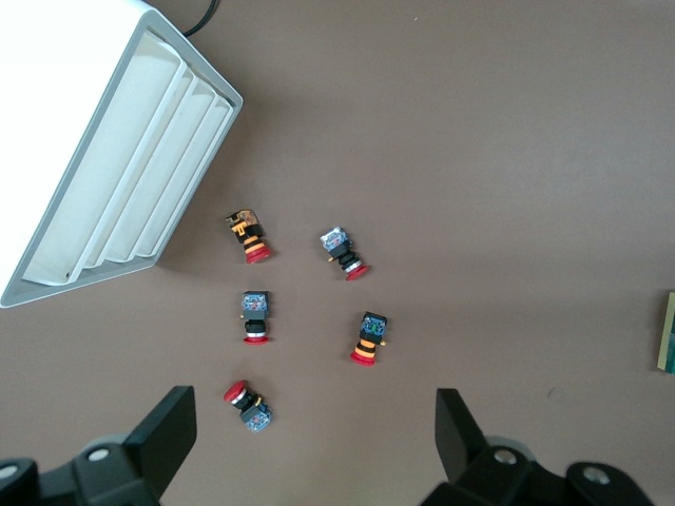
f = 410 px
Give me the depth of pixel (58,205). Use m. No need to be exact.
0.34m.
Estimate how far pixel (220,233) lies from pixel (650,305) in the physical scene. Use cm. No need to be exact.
67cm.
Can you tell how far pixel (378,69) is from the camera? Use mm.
591mm.
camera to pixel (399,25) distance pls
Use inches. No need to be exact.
23in.
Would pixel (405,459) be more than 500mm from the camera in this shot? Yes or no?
Yes.
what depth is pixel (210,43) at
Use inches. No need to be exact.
23in.
